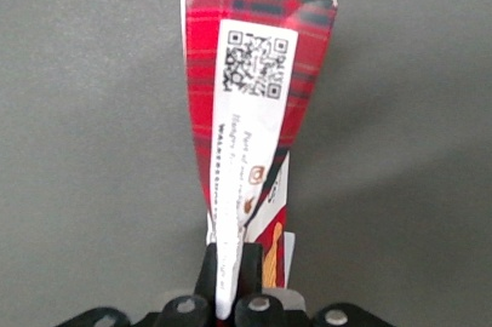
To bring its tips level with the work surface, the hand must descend 6.8 cm.
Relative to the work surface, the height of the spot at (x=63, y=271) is 0.0 cm.
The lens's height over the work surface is 22.3 cm.
